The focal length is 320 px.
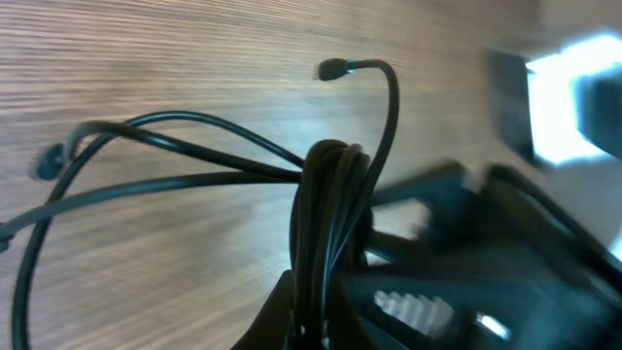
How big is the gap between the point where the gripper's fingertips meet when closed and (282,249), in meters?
0.172

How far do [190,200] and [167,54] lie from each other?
94 mm

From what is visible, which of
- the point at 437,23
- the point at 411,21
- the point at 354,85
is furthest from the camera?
the point at 437,23

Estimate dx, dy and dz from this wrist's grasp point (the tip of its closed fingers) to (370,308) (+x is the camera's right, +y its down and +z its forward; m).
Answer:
(0.022, 0.014, 0.019)

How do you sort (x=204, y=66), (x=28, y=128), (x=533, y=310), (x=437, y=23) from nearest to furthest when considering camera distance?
1. (x=533, y=310)
2. (x=28, y=128)
3. (x=204, y=66)
4. (x=437, y=23)

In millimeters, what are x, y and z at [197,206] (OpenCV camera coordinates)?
(-78, 21, 215)

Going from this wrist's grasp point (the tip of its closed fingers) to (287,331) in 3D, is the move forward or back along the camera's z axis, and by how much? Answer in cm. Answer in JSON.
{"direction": "back", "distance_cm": 3.5}

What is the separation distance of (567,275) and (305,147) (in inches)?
8.01

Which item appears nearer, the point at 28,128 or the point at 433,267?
the point at 433,267

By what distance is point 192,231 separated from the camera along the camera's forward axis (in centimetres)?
21.5

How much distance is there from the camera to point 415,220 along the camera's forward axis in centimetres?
39.2

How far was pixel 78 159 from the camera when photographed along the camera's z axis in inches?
6.73

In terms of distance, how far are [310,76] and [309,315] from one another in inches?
9.05

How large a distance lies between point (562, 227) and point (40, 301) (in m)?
0.245

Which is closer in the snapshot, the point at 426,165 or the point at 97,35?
the point at 97,35

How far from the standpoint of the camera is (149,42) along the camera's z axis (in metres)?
0.189

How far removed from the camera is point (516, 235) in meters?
0.113

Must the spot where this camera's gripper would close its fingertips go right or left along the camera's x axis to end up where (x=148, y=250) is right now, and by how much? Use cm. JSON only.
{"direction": "left", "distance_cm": 10.2}

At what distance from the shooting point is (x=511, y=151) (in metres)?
0.585

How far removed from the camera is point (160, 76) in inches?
7.64

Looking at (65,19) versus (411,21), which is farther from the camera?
(411,21)

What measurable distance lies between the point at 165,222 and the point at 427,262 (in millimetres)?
164

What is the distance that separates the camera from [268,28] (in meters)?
0.240

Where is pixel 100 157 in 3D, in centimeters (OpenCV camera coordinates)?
(-12.0, -1.1, 17.7)

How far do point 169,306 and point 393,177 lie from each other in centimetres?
25.2

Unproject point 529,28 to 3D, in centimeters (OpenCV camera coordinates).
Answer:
(41.3, -28.0, 59.2)

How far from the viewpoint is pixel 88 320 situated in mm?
180
